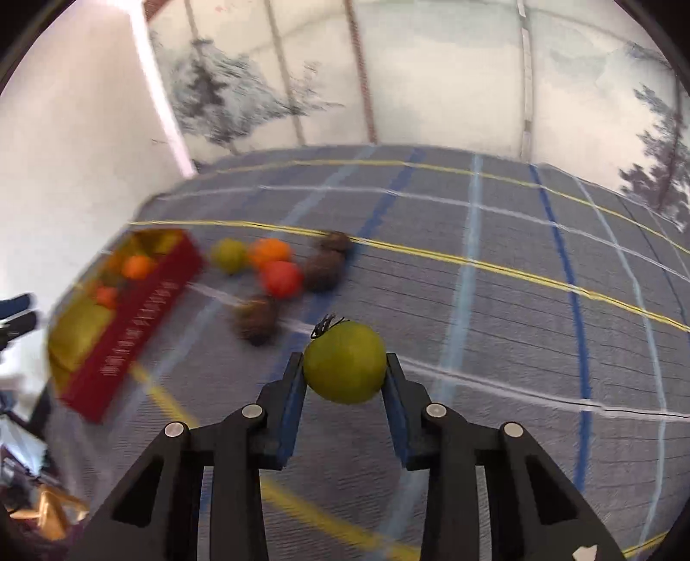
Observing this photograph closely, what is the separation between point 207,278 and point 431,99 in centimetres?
75.6

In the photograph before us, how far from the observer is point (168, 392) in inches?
6.67

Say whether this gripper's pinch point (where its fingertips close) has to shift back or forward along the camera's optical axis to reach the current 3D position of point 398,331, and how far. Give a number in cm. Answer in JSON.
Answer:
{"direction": "forward", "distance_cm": 5.0}

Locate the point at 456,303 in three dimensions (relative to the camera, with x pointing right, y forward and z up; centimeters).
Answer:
(8.5, 18.6, -0.8)

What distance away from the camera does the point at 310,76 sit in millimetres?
767

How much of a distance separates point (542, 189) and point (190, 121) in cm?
181.9

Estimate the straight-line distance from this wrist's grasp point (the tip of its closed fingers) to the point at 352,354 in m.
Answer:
0.031

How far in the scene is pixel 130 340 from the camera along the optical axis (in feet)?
0.631

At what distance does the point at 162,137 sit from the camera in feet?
4.227

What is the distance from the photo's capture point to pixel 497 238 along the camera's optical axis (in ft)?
0.748

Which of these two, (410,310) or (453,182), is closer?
(410,310)

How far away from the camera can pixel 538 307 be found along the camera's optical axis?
0.166 meters

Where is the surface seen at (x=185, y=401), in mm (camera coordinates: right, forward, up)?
(-120, 163, -82)

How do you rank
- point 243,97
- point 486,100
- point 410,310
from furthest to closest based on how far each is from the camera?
point 243,97 > point 486,100 > point 410,310

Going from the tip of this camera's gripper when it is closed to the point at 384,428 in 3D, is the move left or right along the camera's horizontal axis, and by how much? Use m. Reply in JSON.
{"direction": "right", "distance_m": 0.022}

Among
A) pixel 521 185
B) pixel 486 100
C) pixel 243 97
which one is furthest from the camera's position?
pixel 243 97

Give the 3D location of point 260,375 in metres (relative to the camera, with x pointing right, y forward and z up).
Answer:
(-0.058, 0.172, -0.057)

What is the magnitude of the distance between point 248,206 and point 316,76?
780mm

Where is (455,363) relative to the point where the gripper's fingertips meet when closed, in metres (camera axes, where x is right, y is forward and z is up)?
(0.070, 0.025, -0.008)

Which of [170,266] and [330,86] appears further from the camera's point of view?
[330,86]

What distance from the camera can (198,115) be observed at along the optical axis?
1157 mm

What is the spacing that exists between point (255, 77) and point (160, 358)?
130.8cm

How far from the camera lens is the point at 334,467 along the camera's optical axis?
124 millimetres

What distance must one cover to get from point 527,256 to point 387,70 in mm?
727

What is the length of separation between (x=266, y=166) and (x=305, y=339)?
46.1 centimetres

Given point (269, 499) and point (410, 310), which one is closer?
point (269, 499)

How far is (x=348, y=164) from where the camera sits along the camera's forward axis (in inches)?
16.46
